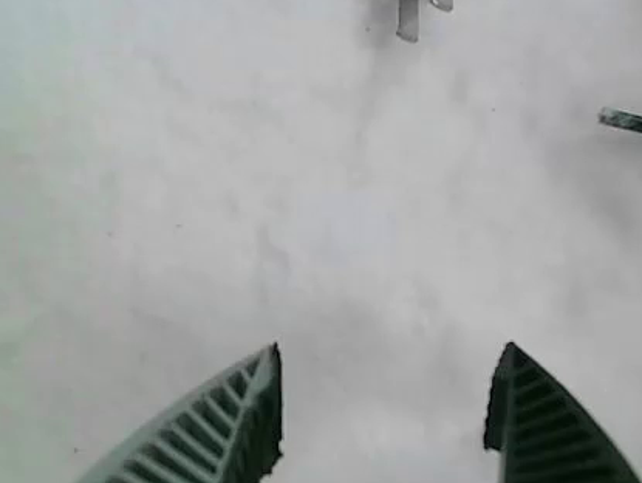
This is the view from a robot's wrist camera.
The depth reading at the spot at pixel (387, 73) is 16.9 cm.
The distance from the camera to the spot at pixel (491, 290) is 15.7 cm.
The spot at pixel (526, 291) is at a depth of 15.5 cm.
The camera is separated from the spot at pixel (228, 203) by 17.2 cm.
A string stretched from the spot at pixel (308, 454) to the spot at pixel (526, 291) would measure 6.2 cm.
